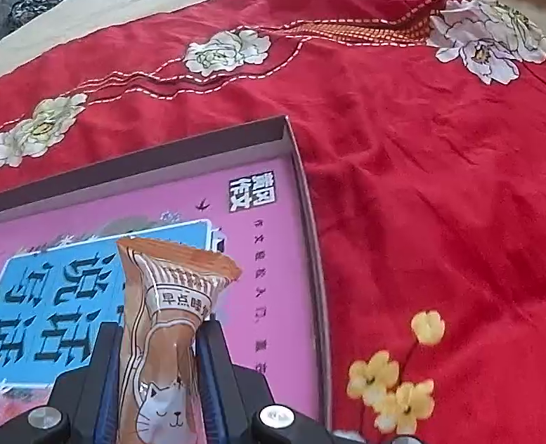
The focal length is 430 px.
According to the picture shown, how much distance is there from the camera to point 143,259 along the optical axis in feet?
0.404

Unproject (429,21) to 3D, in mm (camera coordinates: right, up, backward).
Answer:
(160, 186, -365)

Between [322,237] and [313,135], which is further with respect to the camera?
[313,135]

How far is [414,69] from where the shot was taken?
33.4 cm

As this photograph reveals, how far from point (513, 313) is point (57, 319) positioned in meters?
0.259

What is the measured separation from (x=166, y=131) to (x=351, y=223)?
0.623ft

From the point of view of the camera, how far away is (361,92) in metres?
0.317

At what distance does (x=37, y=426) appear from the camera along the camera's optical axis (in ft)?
0.209

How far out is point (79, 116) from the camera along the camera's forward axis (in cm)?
40.5

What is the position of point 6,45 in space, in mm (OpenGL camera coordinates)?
(-614, 437, -828)

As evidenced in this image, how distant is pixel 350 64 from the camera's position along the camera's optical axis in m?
0.348

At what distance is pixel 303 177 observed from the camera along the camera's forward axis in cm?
23.6

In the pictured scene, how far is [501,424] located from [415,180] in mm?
150

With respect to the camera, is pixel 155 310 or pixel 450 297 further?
pixel 450 297

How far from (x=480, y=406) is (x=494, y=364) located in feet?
0.075

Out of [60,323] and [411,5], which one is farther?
[411,5]

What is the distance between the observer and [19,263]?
285mm

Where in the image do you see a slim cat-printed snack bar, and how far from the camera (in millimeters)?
[164,379], 107 millimeters
